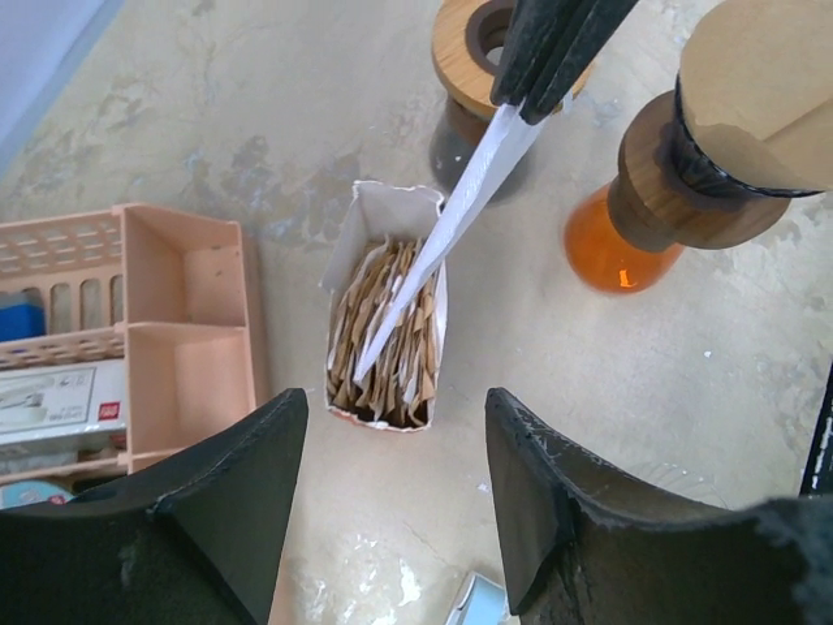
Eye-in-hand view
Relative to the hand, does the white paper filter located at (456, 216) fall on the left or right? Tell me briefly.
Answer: Easy: right.
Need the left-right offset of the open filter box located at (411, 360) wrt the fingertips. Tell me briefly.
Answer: Approximately 0.003 m right.
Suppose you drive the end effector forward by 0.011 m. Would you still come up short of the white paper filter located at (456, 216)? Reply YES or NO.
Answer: YES
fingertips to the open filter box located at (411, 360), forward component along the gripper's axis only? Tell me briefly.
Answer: It's 0.084 m.
